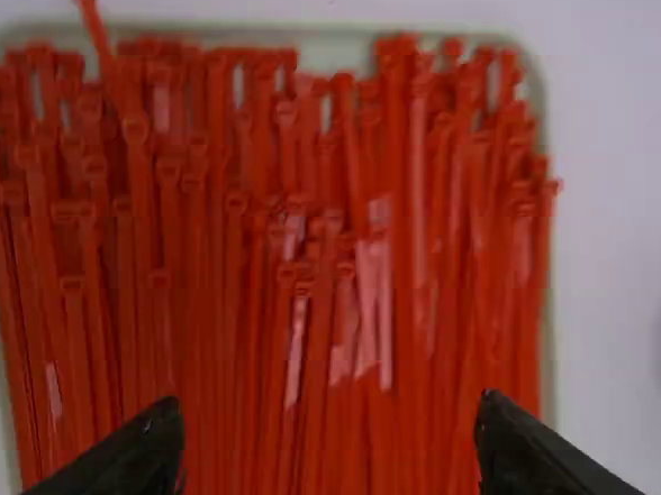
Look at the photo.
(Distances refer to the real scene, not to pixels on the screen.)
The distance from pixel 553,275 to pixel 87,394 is 24.1 centimeters.
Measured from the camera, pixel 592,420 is 25.7 centimeters away.
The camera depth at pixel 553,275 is 24.5 centimeters.
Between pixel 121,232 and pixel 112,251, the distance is 0.9 centimeters.
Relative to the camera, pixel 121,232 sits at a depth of 18.1 centimeters.
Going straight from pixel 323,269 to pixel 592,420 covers 19.2 centimeters.
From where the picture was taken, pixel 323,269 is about 20.4 centimeters away.
